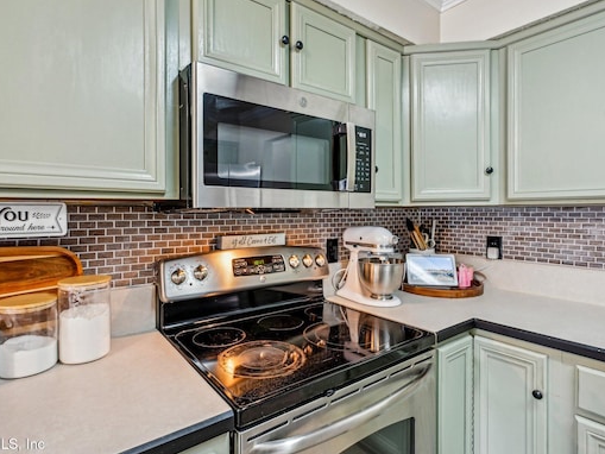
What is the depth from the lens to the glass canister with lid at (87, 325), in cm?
97.2
